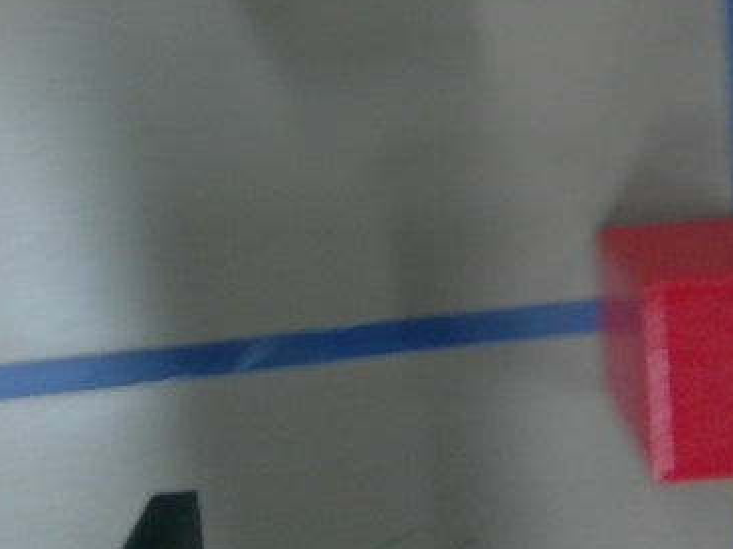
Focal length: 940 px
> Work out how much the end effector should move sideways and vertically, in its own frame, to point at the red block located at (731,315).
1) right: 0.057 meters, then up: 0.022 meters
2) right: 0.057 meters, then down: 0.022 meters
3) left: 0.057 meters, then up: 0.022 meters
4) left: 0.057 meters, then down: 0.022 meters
1
